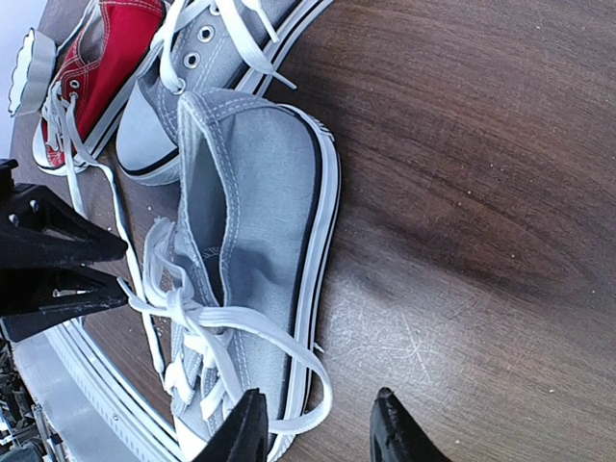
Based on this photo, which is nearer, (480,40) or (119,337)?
(480,40)

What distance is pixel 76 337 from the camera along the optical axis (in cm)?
33.9

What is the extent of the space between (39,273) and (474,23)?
0.28m

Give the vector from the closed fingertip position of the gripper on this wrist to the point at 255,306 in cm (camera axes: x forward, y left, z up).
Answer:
(5.8, 2.9, 1.8)

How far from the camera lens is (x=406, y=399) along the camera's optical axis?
159 mm

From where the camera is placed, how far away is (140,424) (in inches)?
11.39

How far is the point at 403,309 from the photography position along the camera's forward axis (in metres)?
0.16

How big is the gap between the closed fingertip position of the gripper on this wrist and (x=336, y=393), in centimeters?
9.7

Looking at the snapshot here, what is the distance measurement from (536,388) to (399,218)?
117 mm

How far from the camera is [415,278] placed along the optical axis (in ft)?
0.50

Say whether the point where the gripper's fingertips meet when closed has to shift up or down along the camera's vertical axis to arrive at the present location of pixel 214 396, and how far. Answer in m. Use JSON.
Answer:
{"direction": "down", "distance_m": 0.033}

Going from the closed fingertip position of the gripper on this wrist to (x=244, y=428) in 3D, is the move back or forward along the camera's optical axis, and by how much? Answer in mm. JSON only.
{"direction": "back", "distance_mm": 23}

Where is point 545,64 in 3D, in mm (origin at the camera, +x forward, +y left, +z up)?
(114, -111, 78)

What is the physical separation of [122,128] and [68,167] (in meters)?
0.14

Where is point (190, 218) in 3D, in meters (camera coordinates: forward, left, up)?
(0.135, 0.053, 0.004)

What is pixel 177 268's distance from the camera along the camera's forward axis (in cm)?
13.8

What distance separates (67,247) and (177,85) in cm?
10.0

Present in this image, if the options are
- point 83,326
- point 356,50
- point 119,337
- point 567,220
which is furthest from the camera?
point 83,326

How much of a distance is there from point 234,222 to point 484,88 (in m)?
0.13

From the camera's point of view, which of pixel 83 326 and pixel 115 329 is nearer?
pixel 115 329

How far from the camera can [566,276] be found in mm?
120

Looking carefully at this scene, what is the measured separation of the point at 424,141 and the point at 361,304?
8.9cm

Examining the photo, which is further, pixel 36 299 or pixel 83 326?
pixel 83 326

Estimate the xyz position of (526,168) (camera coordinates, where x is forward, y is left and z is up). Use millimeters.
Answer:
(126, -97, 27)

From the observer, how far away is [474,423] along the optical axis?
0.467ft

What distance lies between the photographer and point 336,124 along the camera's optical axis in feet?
0.54

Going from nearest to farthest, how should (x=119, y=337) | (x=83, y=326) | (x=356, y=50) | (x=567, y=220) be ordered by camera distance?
(x=567, y=220) → (x=356, y=50) → (x=119, y=337) → (x=83, y=326)
